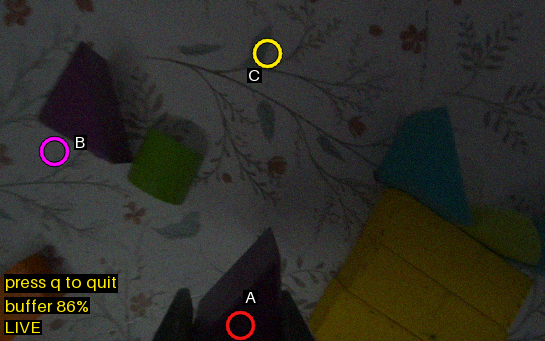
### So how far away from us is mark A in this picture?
7.9cm.

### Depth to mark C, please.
15.4cm.

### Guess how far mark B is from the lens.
13.4cm.

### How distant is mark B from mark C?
13.7cm.

